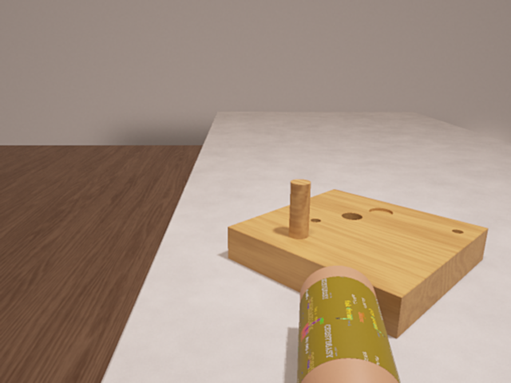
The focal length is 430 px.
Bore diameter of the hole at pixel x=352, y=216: 0.021 m
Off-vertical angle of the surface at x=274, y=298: 90 deg
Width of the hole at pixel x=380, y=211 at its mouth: 0.024 m
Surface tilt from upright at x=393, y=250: 90 deg
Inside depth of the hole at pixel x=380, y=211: 0.003 m
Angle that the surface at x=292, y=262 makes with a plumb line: 0 deg
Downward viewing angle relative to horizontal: 17 deg
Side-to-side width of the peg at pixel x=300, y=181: 0.018 m
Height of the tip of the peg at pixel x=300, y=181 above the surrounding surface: 0.050 m
